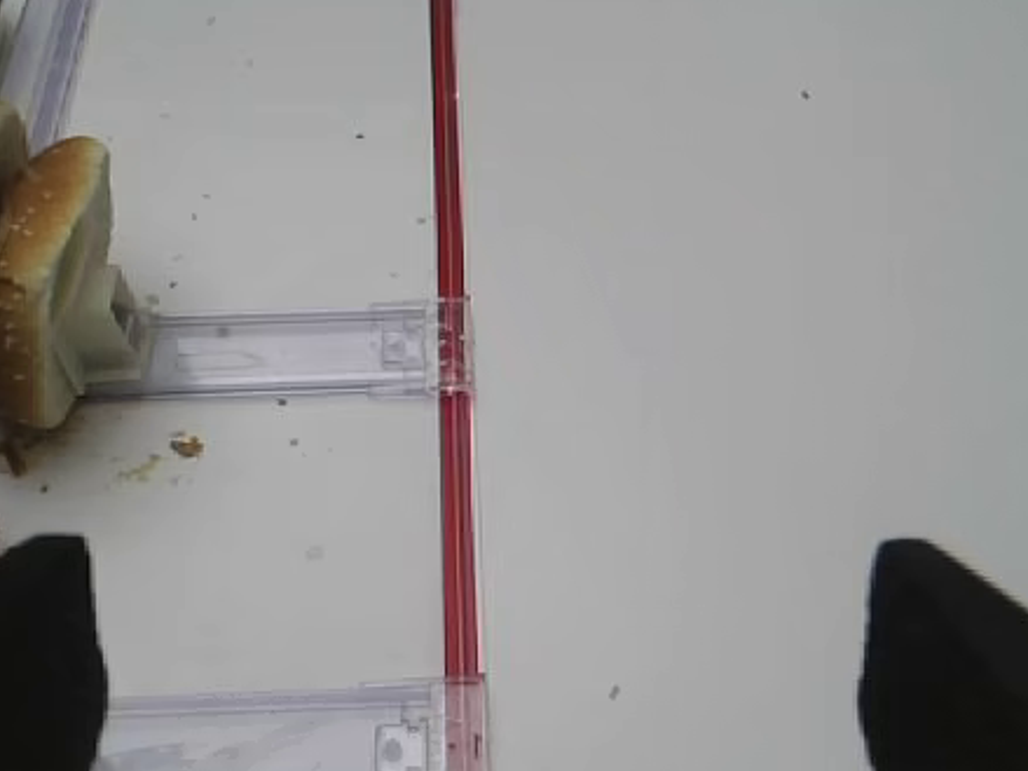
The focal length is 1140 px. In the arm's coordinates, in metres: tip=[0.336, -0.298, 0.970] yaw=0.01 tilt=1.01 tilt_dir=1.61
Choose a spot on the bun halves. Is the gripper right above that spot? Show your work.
Bun halves: at (1, 273)
Going straight down, the gripper lands: below the image
Offset right in the image ~ -0.122 m
Offset up in the image ~ 0.130 m
Image right, in the arm's axes = (cos(yaw), sin(yaw)) = (cos(0.01), sin(0.01)) = (1.000, 0.010)
Image up, in the arm's axes = (-sin(yaw), cos(yaw)) = (-0.010, 1.000)
Move = offset right * image right + offset up * image up = -0.122 * (1.000, 0.010) + 0.130 * (-0.010, 1.000) = (-0.123, 0.129) m
Goal = tip + move = (0.336, -0.298) + (-0.123, 0.129) = (0.213, -0.169) m
Distance to move = sqrt((-0.123)**2 + 0.129**2) = 0.178 m
Lined up (within 0.02 m)? 0.178 >= 0.02, so no
